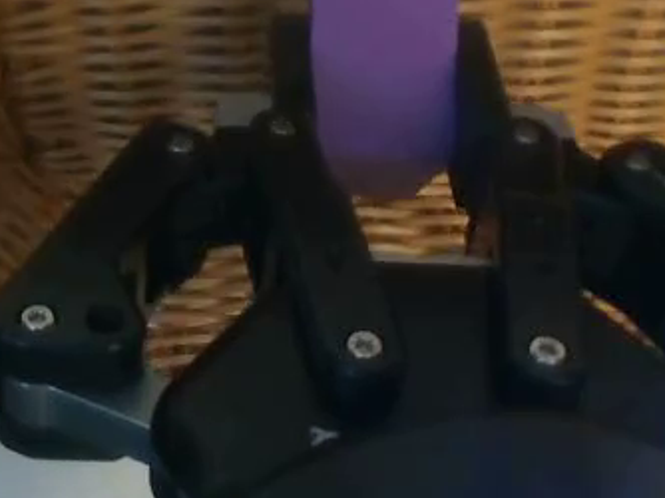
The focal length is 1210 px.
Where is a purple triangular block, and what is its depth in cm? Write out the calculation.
Pixel: (383, 74)
Endpoints: (310, 75), (455, 80)
Span in the image = sqrt((455 - 310)**2 + (80 - 75)**2) = 145 px
Real span ~ 2.5 cm
Distance = focal length * real span / span in the image = 1210 * 2.5 / 145 = 20.9 cm
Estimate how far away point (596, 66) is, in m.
0.311
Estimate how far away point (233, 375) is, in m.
0.140
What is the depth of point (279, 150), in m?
0.173
